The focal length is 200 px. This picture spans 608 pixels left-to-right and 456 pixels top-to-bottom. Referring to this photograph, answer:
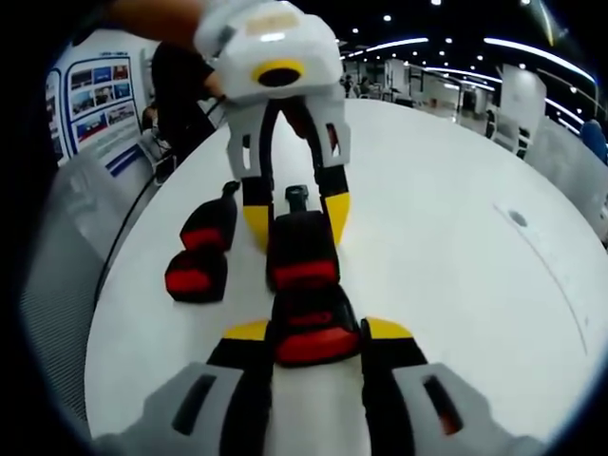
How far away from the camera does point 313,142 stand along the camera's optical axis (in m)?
0.145

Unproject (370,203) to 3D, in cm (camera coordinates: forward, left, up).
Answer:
(22.6, -6.8, 3.4)

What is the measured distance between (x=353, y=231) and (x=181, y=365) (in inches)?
7.58

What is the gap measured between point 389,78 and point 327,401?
6.636m

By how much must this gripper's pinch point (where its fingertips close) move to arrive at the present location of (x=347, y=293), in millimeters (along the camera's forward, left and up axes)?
(18, -22, 17)

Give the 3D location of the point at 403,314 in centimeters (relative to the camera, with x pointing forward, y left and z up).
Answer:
(12.4, -6.5, -5.9)

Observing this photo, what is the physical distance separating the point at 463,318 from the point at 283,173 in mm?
299

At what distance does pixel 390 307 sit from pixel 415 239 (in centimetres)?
7.9

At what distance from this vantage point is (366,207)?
0.725ft

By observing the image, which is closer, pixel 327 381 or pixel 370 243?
pixel 327 381

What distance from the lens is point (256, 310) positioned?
137mm

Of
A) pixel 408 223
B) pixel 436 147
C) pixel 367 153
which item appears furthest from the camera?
pixel 436 147

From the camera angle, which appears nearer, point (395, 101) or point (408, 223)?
point (408, 223)

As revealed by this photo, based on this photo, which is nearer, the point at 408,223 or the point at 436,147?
the point at 408,223

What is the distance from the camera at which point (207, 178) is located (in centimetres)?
33.3

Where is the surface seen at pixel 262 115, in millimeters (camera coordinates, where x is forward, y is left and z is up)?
(125, 36, 85)

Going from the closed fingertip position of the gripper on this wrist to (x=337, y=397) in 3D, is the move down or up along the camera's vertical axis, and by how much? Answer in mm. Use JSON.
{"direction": "down", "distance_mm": 35}

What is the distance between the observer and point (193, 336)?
0.390 feet

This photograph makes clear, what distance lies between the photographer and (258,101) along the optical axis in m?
0.114

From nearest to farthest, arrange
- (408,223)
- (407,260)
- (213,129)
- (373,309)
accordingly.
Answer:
(373,309)
(407,260)
(408,223)
(213,129)

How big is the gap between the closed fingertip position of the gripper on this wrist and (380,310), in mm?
45

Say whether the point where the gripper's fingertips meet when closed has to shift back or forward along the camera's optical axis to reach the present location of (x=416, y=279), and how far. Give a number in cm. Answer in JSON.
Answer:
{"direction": "forward", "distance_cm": 1.9}

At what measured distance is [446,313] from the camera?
117mm

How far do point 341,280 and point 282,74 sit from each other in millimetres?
145

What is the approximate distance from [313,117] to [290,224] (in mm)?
89

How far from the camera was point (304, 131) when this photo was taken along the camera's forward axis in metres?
0.155

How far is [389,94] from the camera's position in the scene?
435.4 cm
